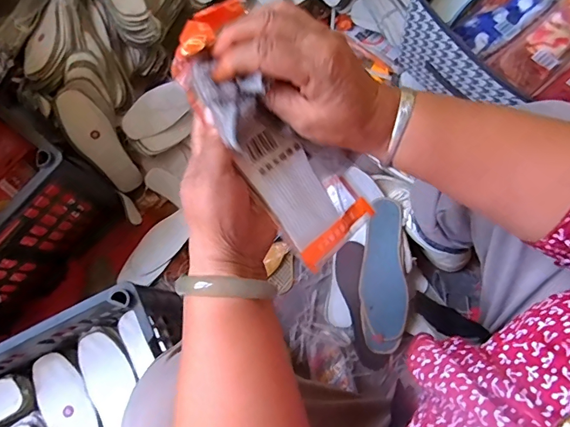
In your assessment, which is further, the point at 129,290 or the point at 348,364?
the point at 348,364

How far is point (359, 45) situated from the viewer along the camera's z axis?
2.727 feet

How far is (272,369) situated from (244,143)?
164 mm

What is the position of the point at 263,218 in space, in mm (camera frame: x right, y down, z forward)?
(-17, 4, 318)

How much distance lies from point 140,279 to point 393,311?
1.601 ft

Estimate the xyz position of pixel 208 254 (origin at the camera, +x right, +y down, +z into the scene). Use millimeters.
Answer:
(-53, 28, 291)

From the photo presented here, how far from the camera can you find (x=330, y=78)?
0.26 meters

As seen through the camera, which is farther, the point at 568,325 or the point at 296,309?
the point at 296,309

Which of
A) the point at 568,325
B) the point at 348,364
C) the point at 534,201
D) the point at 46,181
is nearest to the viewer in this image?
the point at 568,325

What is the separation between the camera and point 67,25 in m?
0.72

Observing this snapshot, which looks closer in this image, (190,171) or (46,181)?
(190,171)

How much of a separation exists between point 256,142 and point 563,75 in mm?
528

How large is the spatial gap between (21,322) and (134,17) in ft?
2.04

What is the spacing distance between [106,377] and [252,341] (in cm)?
44.6

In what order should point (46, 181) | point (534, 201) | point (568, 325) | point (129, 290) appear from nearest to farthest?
1. point (568, 325)
2. point (534, 201)
3. point (129, 290)
4. point (46, 181)

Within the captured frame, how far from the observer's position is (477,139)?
0.29 m

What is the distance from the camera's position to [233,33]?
0.28 m

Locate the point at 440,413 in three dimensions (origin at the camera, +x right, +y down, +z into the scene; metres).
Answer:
(0.104, 0.134, 0.280)

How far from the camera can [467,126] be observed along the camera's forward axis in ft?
0.97

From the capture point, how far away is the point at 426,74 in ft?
2.34

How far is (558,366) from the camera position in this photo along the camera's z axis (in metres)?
0.24

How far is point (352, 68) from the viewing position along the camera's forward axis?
274 mm

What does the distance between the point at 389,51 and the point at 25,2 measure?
67.2 cm
